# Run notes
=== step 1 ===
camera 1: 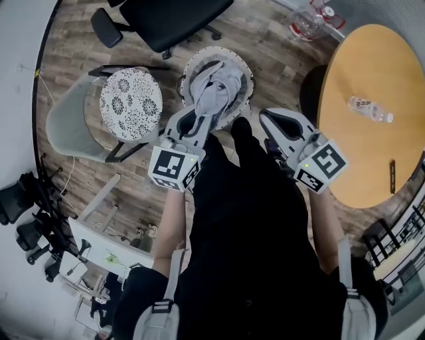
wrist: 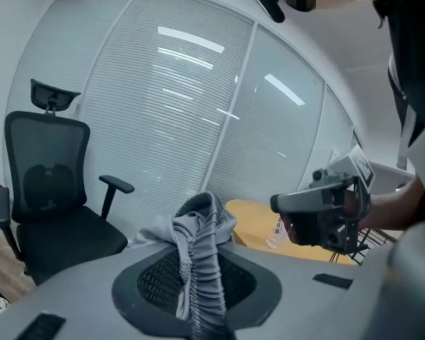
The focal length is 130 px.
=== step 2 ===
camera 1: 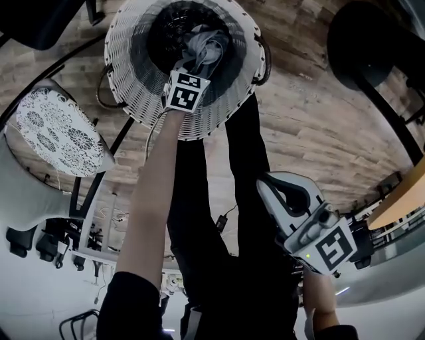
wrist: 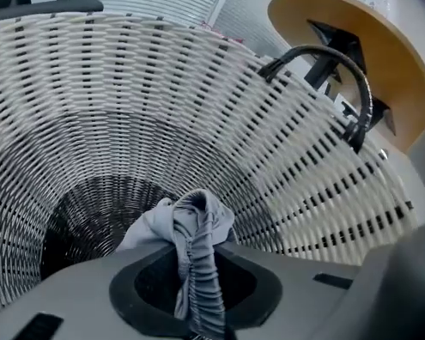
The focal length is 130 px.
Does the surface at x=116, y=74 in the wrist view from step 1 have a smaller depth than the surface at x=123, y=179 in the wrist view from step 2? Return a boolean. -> false
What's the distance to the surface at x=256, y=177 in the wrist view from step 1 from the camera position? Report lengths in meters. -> 1.172 m
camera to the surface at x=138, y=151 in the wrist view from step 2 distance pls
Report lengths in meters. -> 0.208 m
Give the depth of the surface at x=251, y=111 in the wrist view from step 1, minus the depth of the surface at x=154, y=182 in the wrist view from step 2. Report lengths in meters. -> 0.760 m
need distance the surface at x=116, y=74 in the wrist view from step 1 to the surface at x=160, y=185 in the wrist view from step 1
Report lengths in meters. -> 0.917 m
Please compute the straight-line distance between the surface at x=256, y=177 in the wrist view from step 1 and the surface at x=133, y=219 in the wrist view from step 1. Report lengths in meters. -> 1.148 m
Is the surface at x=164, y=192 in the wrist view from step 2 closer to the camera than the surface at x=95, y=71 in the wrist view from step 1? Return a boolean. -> true
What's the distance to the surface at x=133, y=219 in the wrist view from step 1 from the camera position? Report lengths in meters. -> 0.938 m
